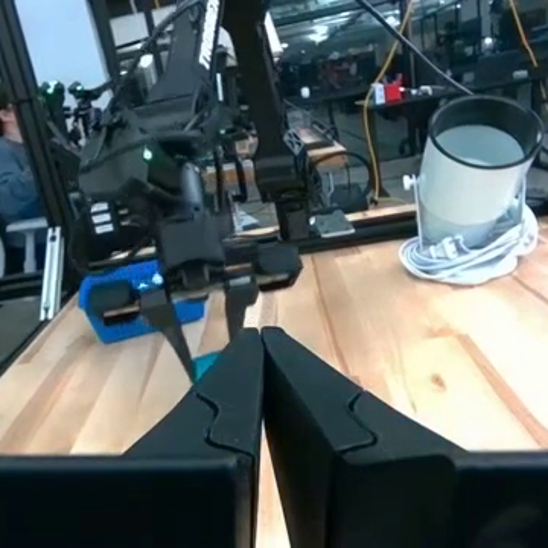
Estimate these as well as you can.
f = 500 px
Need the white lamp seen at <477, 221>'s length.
Maybe 209 millimetres.
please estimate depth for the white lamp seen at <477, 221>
Around 550 millimetres.
